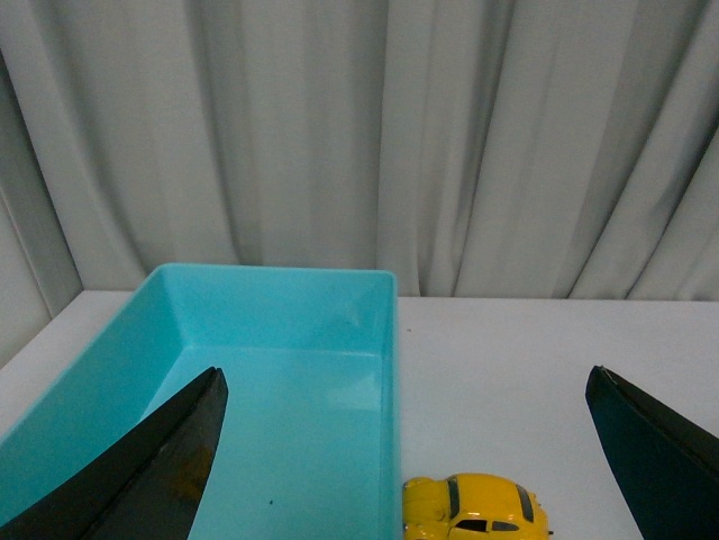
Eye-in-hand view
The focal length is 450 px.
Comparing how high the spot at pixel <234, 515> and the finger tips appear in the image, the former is lower.
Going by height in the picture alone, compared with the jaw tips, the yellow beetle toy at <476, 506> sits lower.
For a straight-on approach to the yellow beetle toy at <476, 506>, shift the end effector 7.1 centimetres to the right and 21.6 centimetres down.
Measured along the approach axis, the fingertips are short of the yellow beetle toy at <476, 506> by 10.6 centimetres.
